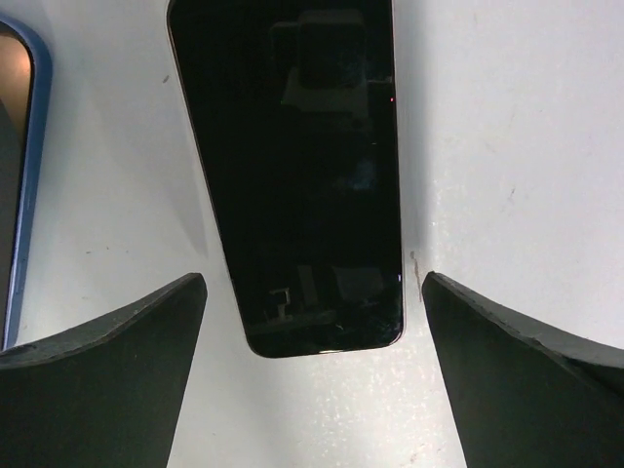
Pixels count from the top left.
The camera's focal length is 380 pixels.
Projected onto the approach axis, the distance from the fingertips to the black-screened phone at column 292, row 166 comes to 0.022 meters.
